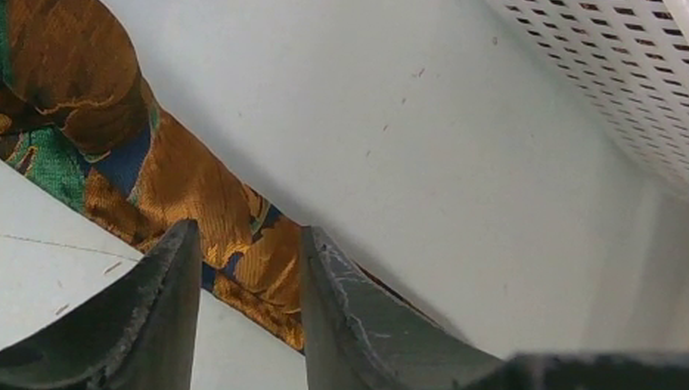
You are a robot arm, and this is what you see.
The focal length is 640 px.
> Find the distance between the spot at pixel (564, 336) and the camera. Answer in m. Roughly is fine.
0.40
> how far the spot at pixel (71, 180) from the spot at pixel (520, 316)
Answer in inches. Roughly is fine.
11
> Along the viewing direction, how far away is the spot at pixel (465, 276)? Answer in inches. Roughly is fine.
13
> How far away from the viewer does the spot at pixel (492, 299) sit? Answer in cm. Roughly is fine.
34
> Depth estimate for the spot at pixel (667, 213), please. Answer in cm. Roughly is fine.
49
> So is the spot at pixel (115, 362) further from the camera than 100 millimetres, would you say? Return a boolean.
false
